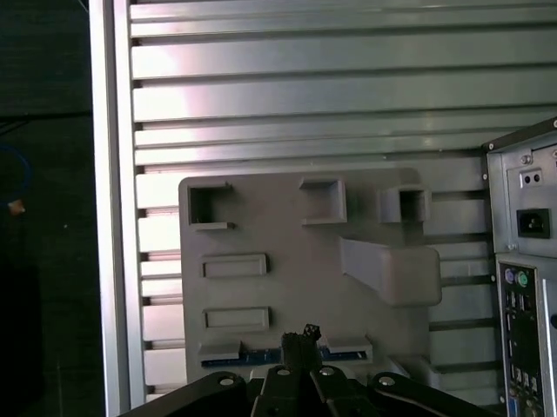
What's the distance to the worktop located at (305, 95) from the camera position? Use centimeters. 31.7 cm.
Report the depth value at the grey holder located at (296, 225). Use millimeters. 305 mm.
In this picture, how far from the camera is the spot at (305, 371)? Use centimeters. 12.2 cm.
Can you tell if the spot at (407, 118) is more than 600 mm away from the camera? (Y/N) N.
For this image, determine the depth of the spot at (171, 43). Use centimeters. 31.7 cm.
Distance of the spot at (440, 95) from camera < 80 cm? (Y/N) Y.
